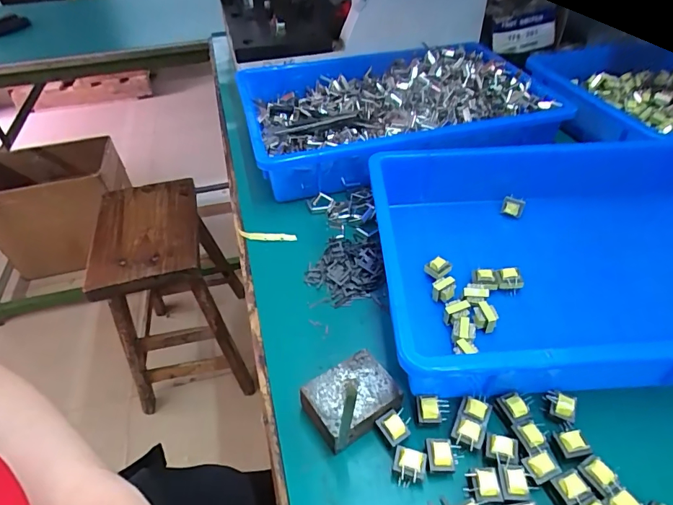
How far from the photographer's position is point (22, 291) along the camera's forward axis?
53.61 inches

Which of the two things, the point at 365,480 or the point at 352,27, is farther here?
the point at 352,27

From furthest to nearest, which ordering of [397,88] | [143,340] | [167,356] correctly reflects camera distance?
[167,356], [143,340], [397,88]

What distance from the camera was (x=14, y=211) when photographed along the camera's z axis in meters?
1.22

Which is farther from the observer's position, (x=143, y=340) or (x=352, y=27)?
(x=143, y=340)

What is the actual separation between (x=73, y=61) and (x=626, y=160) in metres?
0.98

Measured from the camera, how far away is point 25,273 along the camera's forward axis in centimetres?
133.3

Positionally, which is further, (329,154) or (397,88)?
(397,88)

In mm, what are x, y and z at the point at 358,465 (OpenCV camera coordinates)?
(14, 137, 275)

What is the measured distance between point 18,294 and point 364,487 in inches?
59.62

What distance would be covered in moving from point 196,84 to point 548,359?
1910 mm

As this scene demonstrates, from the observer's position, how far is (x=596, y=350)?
0.26m

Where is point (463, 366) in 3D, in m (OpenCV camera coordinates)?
(0.075, 0.067, 0.253)

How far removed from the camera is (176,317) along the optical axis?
4.168ft

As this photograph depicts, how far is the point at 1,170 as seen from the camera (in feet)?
4.27

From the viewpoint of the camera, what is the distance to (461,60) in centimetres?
58.1

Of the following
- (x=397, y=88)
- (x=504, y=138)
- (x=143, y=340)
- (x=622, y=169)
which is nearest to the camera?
(x=622, y=169)

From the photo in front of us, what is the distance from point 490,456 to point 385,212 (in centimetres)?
25.4

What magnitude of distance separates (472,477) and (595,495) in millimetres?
70

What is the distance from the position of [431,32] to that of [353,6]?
0.39m

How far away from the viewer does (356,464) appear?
0.28 meters

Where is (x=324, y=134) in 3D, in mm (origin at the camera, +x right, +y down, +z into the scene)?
(-14, -135, 488)

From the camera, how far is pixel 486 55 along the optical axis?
60.1 cm
